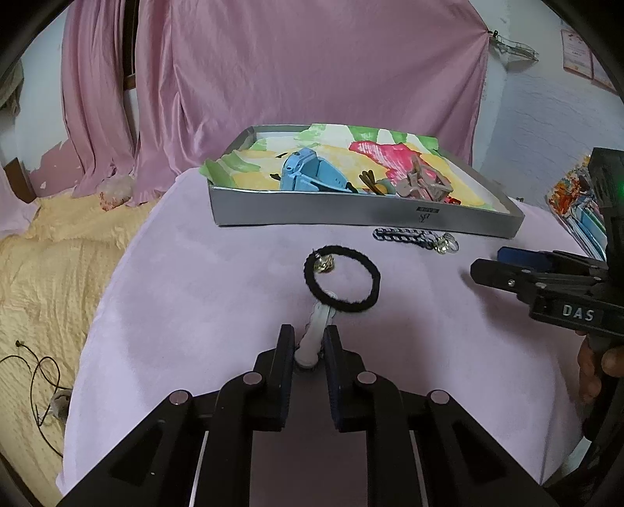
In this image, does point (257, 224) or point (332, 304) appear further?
point (257, 224)

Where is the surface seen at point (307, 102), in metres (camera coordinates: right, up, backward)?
(-0.003, 0.665, -0.771)

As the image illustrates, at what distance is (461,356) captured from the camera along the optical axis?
0.399 feet

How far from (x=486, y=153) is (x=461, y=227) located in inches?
54.40

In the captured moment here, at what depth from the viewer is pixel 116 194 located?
30.96 inches

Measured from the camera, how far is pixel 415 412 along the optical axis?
6.1 centimetres

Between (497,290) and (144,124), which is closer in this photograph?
(497,290)

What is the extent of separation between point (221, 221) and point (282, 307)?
0.10m

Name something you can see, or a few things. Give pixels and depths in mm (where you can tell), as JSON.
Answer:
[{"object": "white hair clip", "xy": [317, 332], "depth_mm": 129}, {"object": "pink tablecloth", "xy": [195, 293], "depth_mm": 143}, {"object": "grey tray", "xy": [351, 211], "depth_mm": 186}, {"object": "blue watch", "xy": [308, 174]}, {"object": "black hair tie", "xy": [342, 279]}, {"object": "braided keychain", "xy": [413, 238], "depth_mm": 192}]

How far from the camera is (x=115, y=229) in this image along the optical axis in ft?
2.17

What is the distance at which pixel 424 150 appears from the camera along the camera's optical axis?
355 millimetres

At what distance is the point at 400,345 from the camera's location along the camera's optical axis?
5.03 inches

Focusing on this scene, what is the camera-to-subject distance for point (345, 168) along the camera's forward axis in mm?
289

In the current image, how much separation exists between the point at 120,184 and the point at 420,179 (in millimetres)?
1202

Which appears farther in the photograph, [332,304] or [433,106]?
[433,106]

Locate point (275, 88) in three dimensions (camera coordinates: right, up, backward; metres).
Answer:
(-0.125, 0.698, -0.713)

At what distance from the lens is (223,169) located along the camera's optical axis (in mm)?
211

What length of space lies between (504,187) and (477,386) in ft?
4.59
